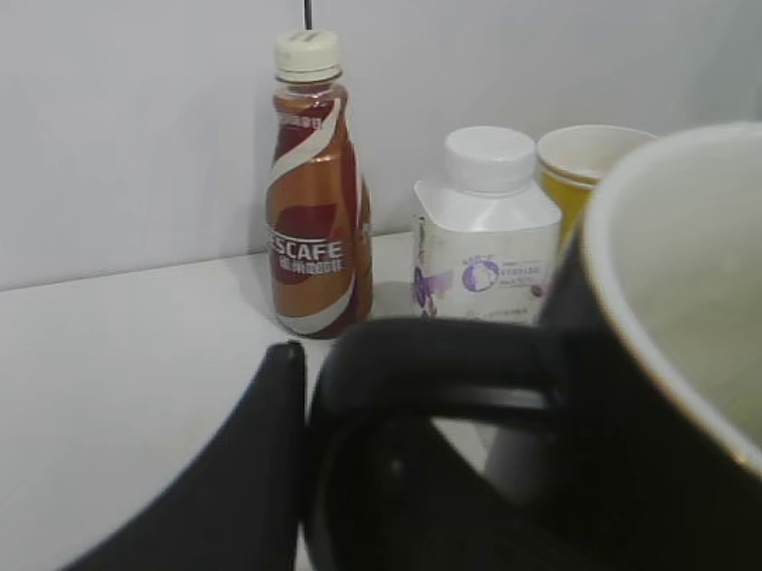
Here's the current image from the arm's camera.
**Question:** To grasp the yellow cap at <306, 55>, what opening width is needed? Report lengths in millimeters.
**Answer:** 30 mm

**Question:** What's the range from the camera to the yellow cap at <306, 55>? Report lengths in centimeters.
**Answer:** 32.0 cm

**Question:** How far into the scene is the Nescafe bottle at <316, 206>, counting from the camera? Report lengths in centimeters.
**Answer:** 34.2 cm

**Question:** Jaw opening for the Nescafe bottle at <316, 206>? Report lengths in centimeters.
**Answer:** 4.7 cm

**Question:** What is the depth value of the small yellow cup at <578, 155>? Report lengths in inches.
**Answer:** 15.6 in

